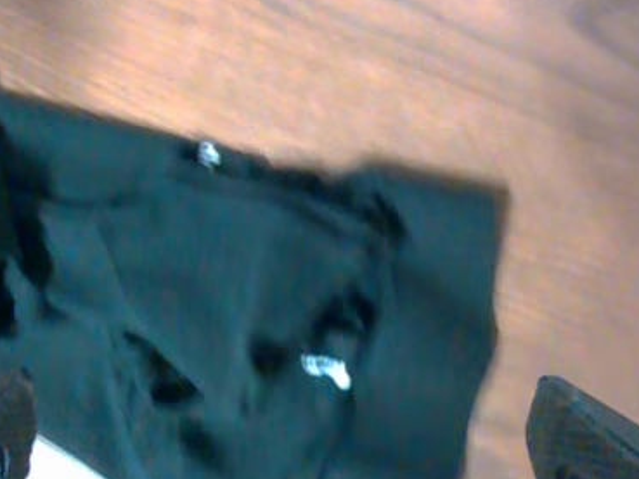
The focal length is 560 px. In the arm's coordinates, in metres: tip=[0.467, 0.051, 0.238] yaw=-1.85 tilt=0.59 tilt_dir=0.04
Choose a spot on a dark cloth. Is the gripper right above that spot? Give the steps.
Dark cloth: pixel (77, 248)
Spot straight below the gripper: (366, 330)
Error right in the picture ≈ -0.181 m
Error up in the picture ≈ 0.047 m
Picture right, in the arm's axes = (cos(yaw), sin(yaw)) = (cos(-1.85), sin(-1.85)) = (-0.276, -0.961)
Picture up, in the arm's axes = (-sin(yaw), cos(yaw)) = (0.961, -0.276)
Move = error right × picture right + error up × picture up = -0.181 × (-0.276, -0.961) + 0.047 × (0.961, -0.276) = (0.095, 0.161) m
Target = tip + move = (0.467, 0.051) + (0.095, 0.161) = (0.562, 0.212) m
Distance to move = √(0.095² + 0.161²) = 0.187 m
Lined up (within 0.02 m)? 0.187 ≥ 0.02, so no
